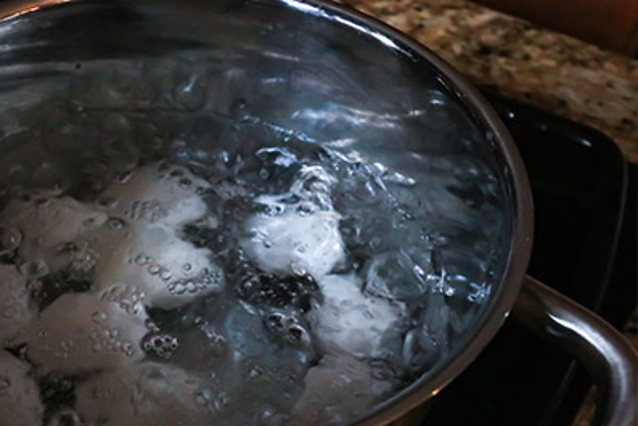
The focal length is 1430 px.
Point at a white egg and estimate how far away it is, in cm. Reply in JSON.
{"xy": [145, 412], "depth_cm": 57.6}
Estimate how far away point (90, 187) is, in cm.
70.4
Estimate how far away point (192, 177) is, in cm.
70.6
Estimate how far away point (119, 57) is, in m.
0.678
